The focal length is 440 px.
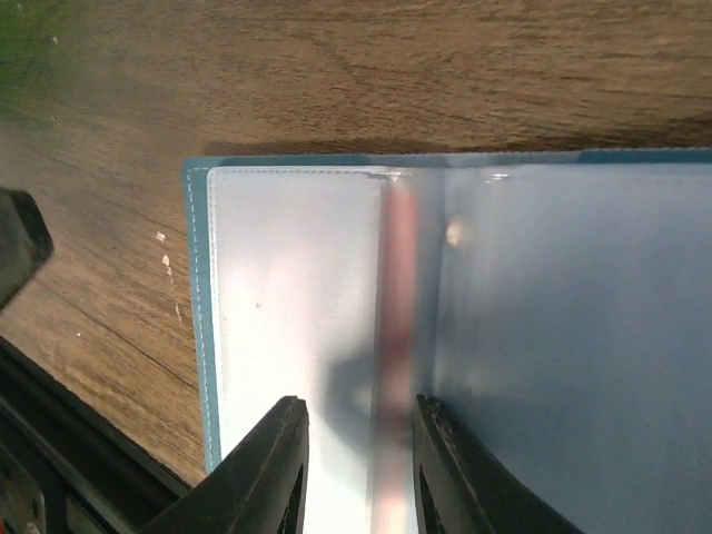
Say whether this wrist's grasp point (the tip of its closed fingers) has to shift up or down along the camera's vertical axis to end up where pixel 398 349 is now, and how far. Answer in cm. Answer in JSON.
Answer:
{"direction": "up", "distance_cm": 1.7}

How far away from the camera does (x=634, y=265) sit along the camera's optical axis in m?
0.067

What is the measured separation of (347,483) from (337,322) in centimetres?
4.2

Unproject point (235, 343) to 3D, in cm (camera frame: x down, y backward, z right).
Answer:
(2.1, -11.7, -3.2)

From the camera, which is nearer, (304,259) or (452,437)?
(452,437)

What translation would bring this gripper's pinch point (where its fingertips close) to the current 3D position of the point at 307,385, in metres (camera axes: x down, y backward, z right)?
(-0.006, -0.009, -0.013)

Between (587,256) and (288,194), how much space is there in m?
0.062

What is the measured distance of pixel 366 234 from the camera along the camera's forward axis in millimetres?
89

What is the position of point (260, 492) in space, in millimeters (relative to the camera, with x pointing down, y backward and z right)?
(33, -62, -13)

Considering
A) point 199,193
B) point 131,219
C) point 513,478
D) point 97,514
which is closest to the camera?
point 513,478

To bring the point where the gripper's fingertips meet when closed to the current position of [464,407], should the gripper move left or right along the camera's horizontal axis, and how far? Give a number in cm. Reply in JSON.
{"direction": "right", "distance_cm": 2.0}

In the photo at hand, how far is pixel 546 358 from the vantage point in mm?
75

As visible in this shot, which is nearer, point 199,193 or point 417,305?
point 417,305

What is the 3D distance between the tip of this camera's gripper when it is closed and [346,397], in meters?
0.007

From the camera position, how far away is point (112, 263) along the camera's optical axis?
166 mm

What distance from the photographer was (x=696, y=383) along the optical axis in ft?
0.212

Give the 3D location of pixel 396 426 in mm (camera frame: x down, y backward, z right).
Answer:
(35, -95, 9)

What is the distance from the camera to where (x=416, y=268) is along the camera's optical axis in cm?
8.6

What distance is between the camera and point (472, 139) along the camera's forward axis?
0.087 m

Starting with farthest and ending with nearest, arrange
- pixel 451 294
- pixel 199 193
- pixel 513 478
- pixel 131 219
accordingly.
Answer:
1. pixel 131 219
2. pixel 199 193
3. pixel 451 294
4. pixel 513 478

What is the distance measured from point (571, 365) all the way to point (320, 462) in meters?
0.066

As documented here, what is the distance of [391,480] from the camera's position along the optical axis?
0.099 meters

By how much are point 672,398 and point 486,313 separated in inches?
1.21

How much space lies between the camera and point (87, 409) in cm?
20.1

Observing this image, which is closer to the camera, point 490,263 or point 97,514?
point 490,263

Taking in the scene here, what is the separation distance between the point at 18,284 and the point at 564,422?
11.4 centimetres

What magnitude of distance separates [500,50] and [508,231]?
0.116ft
